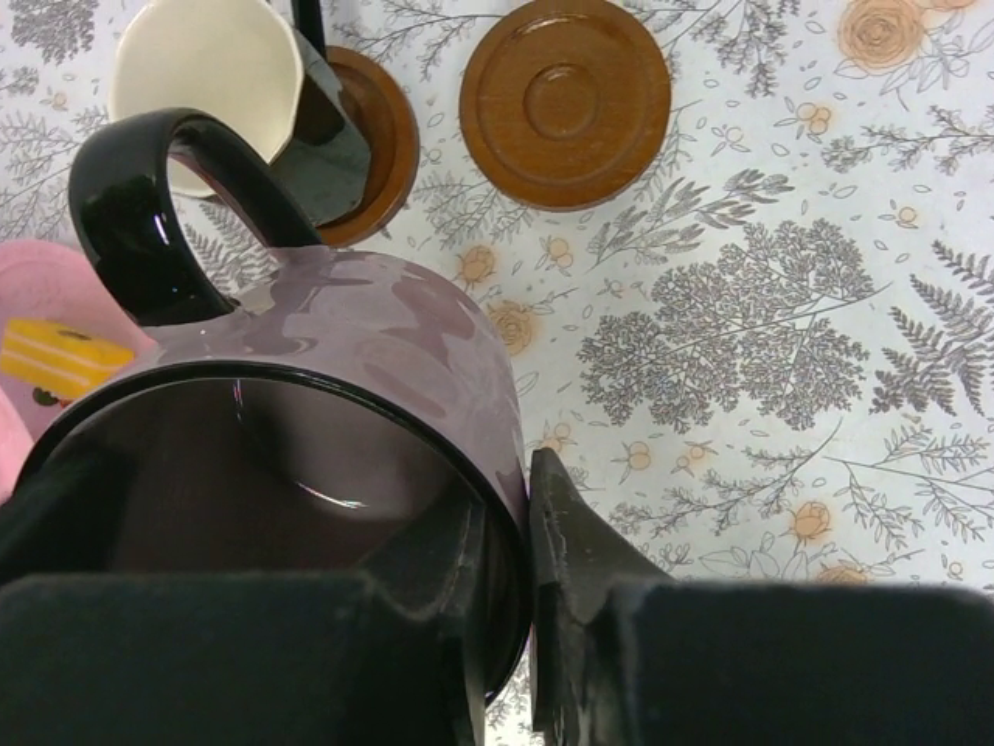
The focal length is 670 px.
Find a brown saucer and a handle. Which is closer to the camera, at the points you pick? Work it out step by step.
Brown saucer: pixel (564, 84), depth: about 34.8 cm
Handle: pixel (121, 202), depth: about 9.9 cm
Depths: 9.9 < 34.8
Closer: handle
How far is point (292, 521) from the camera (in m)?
0.159
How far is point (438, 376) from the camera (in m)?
0.116
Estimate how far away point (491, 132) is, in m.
0.352
